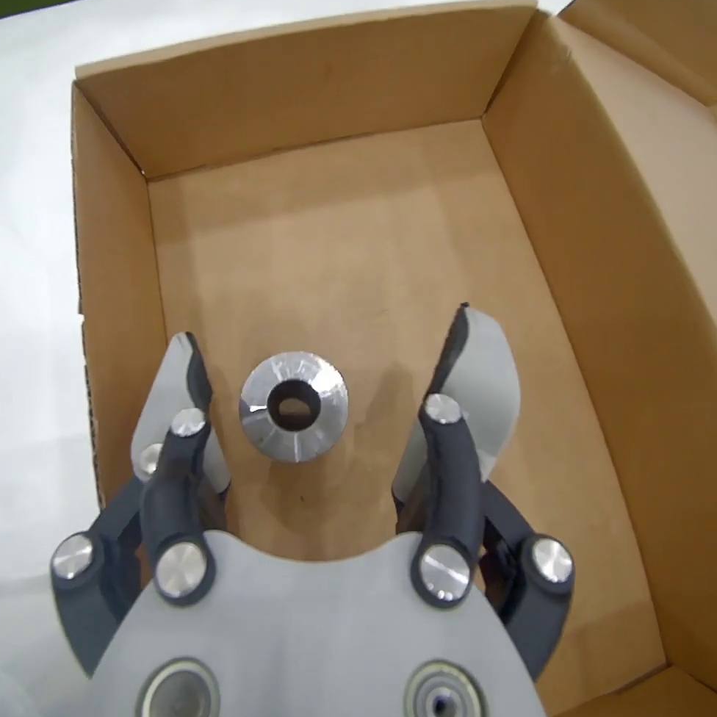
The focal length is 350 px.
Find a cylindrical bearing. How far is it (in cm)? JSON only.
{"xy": [293, 400], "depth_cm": 12.5}
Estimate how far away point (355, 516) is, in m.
0.16
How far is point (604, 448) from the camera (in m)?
0.16
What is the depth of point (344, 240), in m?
0.19
